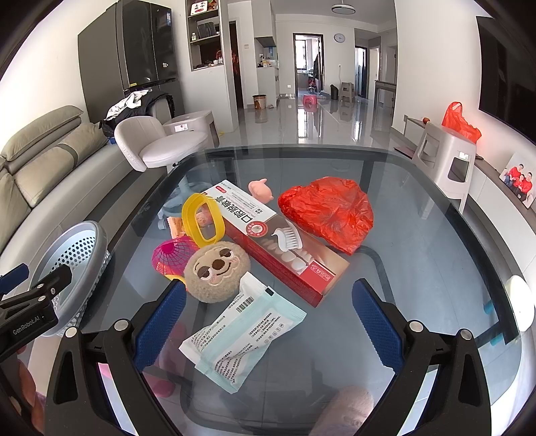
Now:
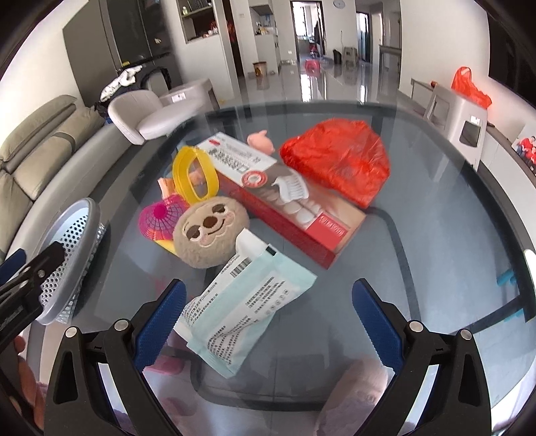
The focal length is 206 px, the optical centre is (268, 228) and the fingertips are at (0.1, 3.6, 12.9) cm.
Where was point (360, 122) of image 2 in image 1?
[350, 181]
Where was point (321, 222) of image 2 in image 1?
[312, 269]
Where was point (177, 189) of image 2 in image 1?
[184, 229]
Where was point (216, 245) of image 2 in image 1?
[224, 285]
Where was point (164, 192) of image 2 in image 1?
[173, 230]
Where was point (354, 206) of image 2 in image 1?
[341, 255]
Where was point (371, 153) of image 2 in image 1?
[357, 208]
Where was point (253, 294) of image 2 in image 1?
[255, 326]
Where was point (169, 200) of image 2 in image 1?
[178, 238]
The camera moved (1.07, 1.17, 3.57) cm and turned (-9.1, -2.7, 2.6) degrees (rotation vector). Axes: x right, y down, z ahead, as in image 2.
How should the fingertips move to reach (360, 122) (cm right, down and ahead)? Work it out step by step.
Same point in image 1: (350, 181)
Lens distortion: too large to triangulate
Depth ≈ 17.3 cm
Right of the camera ≈ 9.2 cm
Down from the camera ≈ -10.7 cm
From the fingertips = (right, down, depth) − fingertips = (9.2, -10.7, 17.3) − (0.1, 3.6, 12.9) = (9.1, -14.3, 4.4) cm
Between the fingers? no
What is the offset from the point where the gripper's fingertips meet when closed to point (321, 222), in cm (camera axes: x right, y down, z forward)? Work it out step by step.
Same point in image 1: (312, 269)
Lens distortion: too large to triangulate
Depth ≈ 16.5 cm
Right of the camera = (x − centre x) × depth / focal length = (321 − 268) × 16.5 / 206 = 4.2 cm
Down from the camera = (y − centre y) × depth / focal length = (222 − 228) × 16.5 / 206 = -0.5 cm
From the fingertips = (right, down, depth) − fingertips = (4.2, -0.5, 16.5) − (0.1, 3.6, 12.9) = (4.1, -4.1, 3.6) cm
Between the fingers? no
